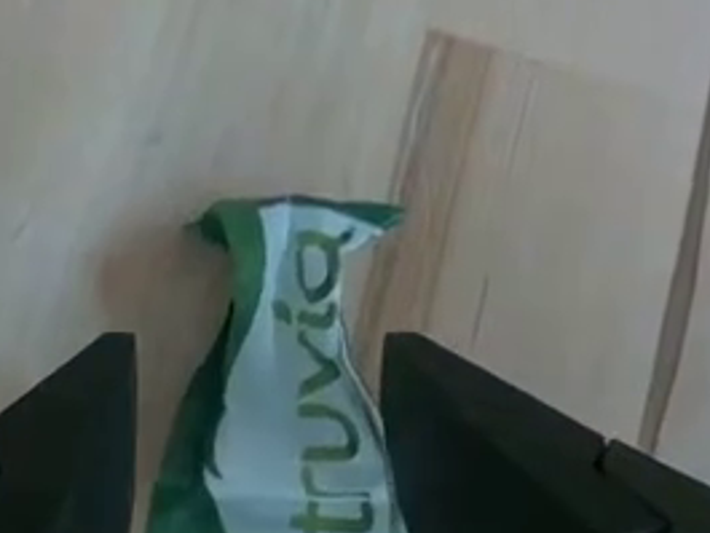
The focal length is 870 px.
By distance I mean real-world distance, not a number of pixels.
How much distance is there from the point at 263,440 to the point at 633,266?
0.196 ft

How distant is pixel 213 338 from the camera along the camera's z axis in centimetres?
11.9

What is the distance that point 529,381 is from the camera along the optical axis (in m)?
0.129

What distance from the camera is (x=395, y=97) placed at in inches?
4.98

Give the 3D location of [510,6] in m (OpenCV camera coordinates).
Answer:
(0.022, -0.038, 0.132)

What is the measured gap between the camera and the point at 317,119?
0.124 m

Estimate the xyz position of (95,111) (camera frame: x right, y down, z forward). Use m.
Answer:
(-0.036, -0.021, 0.116)

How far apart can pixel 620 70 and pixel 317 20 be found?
0.045m

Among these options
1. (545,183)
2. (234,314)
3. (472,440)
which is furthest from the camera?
(545,183)

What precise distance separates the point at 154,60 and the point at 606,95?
0.216 ft

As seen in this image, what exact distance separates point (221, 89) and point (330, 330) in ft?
0.122

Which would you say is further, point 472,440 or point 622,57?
point 622,57

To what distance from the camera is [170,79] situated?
119mm

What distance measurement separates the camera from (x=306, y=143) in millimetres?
123

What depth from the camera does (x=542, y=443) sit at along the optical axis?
8.1cm

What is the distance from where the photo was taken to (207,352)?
0.118 metres

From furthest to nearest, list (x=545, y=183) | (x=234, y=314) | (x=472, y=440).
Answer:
(x=545, y=183)
(x=234, y=314)
(x=472, y=440)

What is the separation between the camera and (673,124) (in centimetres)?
13.7

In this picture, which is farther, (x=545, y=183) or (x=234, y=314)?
(x=545, y=183)

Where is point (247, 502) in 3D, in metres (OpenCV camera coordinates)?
(-0.014, 0.030, 0.112)

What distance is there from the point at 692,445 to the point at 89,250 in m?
0.089
